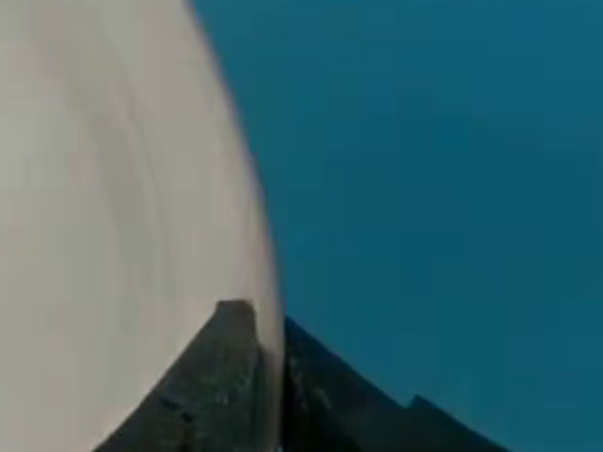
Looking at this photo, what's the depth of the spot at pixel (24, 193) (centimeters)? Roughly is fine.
About 13 cm.

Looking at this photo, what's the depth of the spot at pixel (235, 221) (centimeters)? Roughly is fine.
About 11 cm.

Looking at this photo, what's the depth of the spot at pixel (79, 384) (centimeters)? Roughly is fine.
About 14 cm.

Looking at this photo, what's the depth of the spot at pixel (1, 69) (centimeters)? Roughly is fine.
About 13 cm.

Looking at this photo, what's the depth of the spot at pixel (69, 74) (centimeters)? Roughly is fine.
About 12 cm.

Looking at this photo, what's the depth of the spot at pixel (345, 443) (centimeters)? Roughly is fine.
About 7 cm.

